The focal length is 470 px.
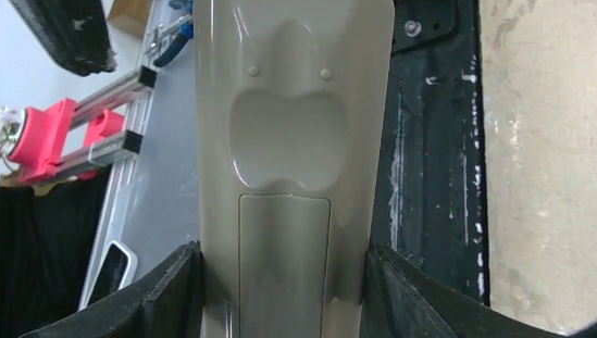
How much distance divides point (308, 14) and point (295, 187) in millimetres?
42

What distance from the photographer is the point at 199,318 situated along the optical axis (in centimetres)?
11.9

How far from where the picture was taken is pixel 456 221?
323mm

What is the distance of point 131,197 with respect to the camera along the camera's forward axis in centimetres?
66.8

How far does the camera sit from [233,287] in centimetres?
13.3

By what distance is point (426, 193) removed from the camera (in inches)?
13.49

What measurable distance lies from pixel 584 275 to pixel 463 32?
0.628 feet

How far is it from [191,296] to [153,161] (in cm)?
56.8

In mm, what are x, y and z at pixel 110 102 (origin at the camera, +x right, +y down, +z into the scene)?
(-316, -112, 782)

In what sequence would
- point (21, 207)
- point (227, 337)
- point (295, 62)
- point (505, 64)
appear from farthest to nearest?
point (21, 207), point (505, 64), point (227, 337), point (295, 62)

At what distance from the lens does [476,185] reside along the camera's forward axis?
12.58 inches

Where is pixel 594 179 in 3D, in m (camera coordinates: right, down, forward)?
(0.170, 0.006, 0.272)

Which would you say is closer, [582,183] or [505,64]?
[582,183]

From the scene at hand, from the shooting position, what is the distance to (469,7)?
36.0 cm

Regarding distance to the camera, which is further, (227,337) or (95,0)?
(227,337)

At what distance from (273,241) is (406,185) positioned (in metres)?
0.246

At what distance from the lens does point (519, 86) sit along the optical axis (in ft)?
1.044

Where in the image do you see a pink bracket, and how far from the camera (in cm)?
[57, 138], 85.0 cm
